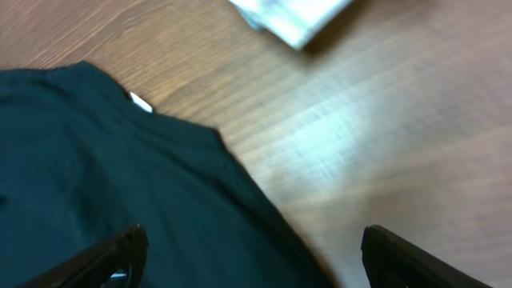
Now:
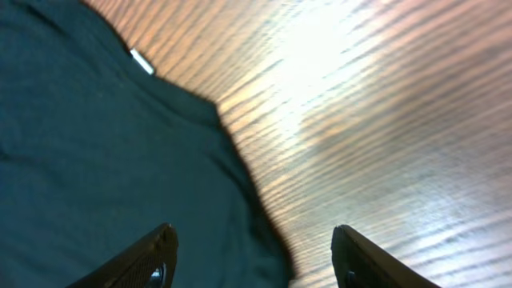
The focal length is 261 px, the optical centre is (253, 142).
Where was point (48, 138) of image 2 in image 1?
[79, 169]
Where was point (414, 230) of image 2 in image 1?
out of view
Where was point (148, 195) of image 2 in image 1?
[184, 275]
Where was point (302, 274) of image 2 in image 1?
out of view
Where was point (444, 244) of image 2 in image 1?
out of view
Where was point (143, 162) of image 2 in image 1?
[193, 233]
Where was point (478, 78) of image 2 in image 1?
out of view
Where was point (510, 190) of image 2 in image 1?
out of view
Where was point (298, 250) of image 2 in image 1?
out of view
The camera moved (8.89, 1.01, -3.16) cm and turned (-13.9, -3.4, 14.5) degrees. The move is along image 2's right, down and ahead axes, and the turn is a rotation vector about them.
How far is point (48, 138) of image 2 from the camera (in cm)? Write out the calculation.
In image 1: (79, 169)
Lens distortion: small
Corrected for the turn = (79, 169) rotated by (13.9, 3.4, -14.5) degrees = (107, 145)
Disparity in x = 107 - 48 = 59 px
Pixels from centre = 107 - 253 = -146 px
Depth = (focal length * move right - pixels from centre * move ahead) / disparity = (261 * 8.89 - (-146) * (-3.16)) / 59 = (2320.29 - 461.36) / 59 = 1858.93 / 59 = 31.5 cm
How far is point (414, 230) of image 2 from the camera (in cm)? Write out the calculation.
In image 1: out of view, so can't triangulate
Depth by eye ≈ 18.2 cm
